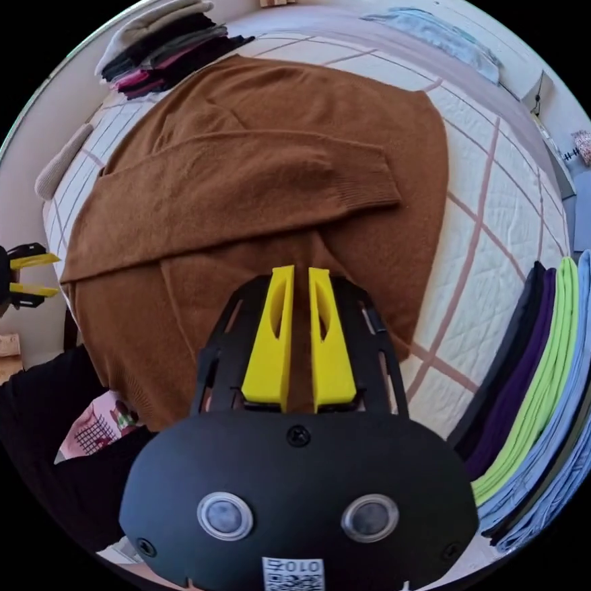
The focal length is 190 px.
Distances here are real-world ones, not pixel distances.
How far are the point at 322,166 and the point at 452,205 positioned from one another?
0.160 m

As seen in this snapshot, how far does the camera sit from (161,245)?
0.160 m

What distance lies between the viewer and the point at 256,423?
4.8 centimetres

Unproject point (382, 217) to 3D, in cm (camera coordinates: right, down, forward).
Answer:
(8.1, -7.3, 15.5)

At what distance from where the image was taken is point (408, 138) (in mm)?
155

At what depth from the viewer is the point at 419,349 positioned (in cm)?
15.9

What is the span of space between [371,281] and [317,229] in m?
0.066

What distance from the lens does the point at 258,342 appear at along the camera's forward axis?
7.7cm

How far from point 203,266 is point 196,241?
0.083 ft

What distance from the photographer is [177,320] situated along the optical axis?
16.5cm

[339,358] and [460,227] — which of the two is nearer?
[339,358]

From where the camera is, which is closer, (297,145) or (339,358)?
(339,358)

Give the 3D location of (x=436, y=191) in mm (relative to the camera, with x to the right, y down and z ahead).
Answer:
(154, -114, 152)

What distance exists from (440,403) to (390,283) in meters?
0.157

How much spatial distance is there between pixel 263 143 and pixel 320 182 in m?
0.078

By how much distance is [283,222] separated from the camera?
0.156 metres

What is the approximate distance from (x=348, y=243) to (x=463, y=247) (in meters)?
0.144

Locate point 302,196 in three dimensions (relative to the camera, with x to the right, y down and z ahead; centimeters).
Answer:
(0.6, -8.9, 15.7)

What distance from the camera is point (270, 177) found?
0.150m

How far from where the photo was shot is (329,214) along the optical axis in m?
0.154

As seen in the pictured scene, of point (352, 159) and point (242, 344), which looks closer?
point (242, 344)
